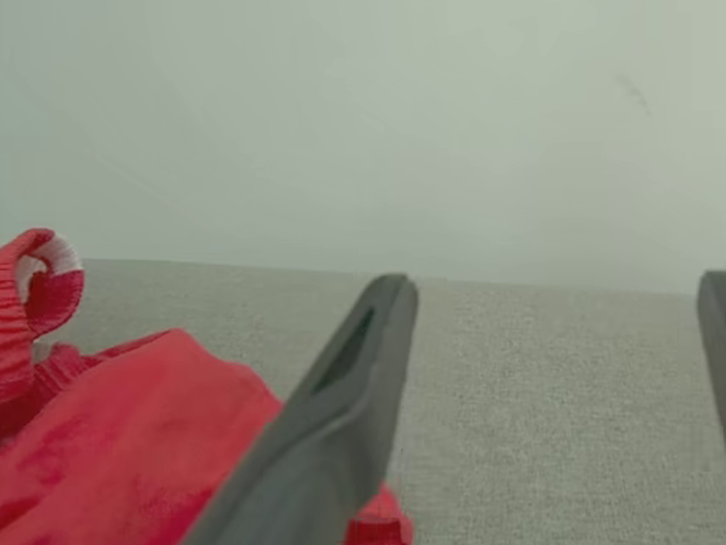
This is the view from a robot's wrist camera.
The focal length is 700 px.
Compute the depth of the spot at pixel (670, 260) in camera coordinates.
Its depth is about 67.2 centimetres.
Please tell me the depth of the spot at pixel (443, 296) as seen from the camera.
Roughly 42.4 centimetres.
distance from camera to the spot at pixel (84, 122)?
Depth: 71.6 centimetres.
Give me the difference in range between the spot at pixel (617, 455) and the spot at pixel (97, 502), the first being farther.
by 5.7 centimetres
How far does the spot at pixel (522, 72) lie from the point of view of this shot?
Estimated at 61.8 centimetres.
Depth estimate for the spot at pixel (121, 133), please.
Roughly 71.3 centimetres from the viewpoint.
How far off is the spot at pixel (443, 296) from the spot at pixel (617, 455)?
Straight line: 16.5 centimetres.
